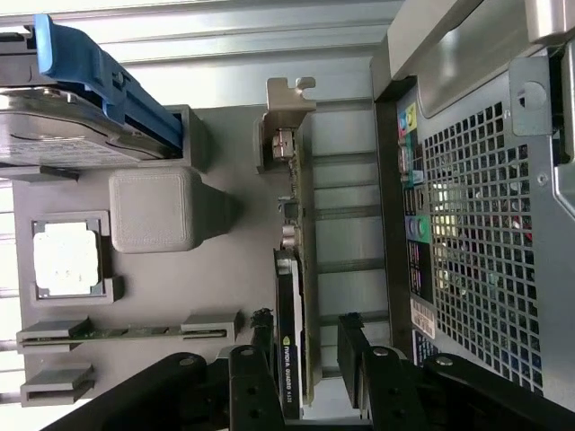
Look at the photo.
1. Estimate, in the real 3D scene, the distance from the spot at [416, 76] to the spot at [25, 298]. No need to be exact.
12 in
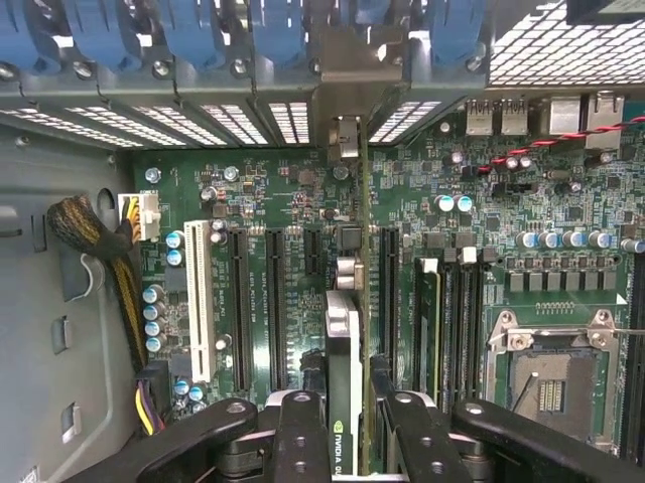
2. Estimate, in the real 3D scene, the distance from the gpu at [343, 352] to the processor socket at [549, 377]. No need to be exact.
6 in
